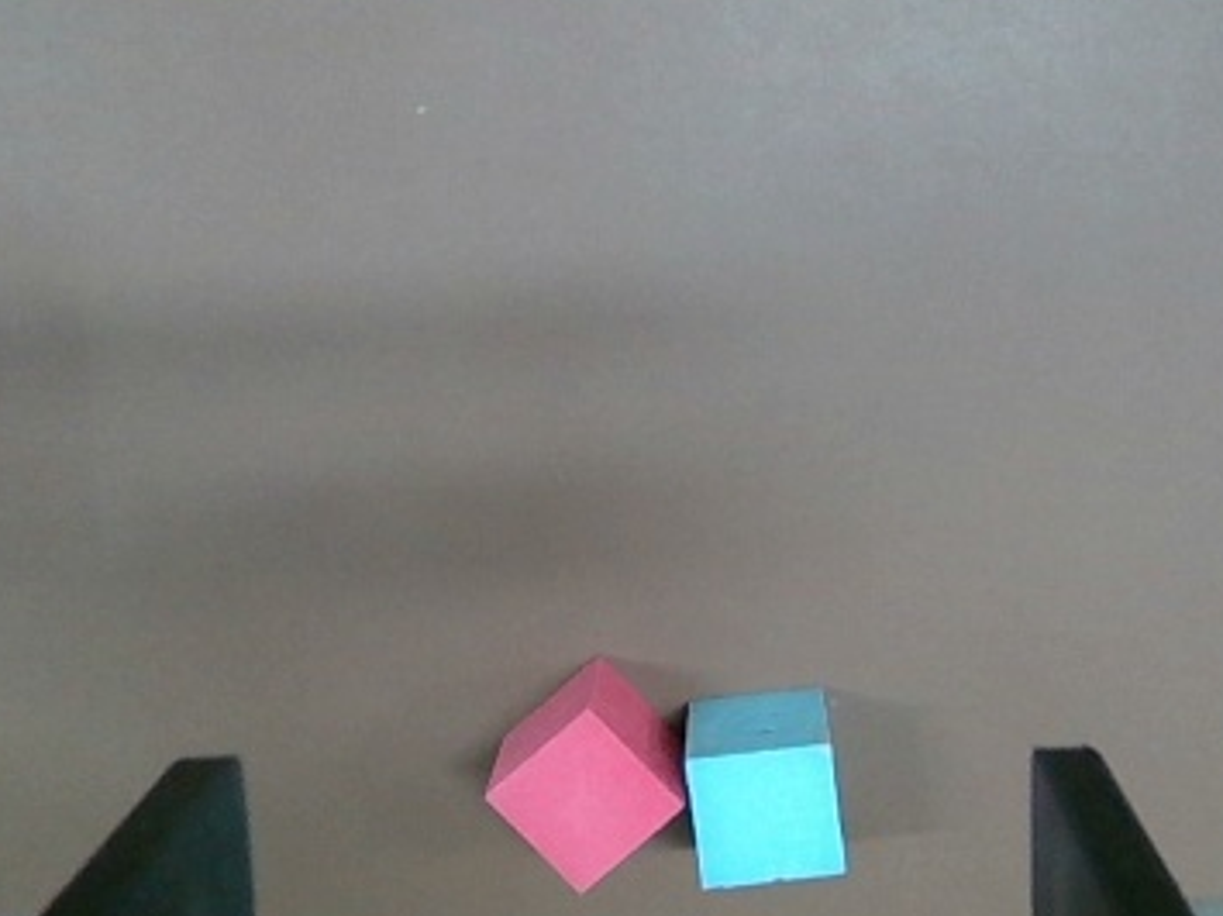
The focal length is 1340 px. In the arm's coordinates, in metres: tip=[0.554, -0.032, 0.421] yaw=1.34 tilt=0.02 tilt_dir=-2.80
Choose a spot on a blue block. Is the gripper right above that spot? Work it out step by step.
Blue block: at (759, 745)
Where the gripper would land: (706, 321)
Offset right in the image ≈ 0.021 m
Offset up in the image ≈ -0.175 m
Image right, in the arm's axes = (cos(yaw), sin(yaw)) = (cos(1.34), sin(1.34)) = (0.229, 0.973)
Image up, in the arm's axes = (-sin(yaw), cos(yaw)) = (-0.973, 0.229)
Move = offset right × image right + offset up × image up = 0.021 × (0.229, 0.973) + (-0.175) × (-0.973, 0.229) = (0.175, -0.020) m
New position = tip + move = (0.554, -0.032) + (0.175, -0.020) = (0.729, -0.052) m
Length of the move = √(0.175² + (-0.020)²) = 0.176 m
Lined up (within 0.02 m)? 0.176 ≥ 0.02, so no
